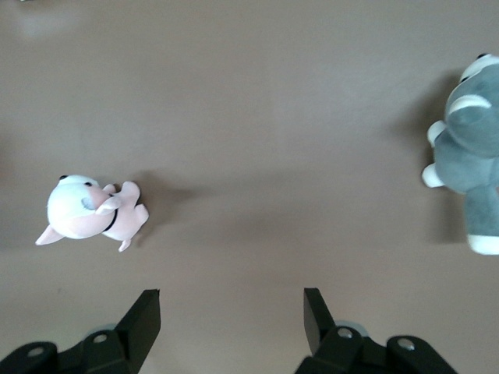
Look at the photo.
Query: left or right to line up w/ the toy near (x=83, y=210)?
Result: left
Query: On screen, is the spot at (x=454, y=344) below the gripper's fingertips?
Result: yes
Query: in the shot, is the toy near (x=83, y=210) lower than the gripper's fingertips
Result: no
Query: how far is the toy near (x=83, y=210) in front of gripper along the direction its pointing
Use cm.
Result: 33.8 cm
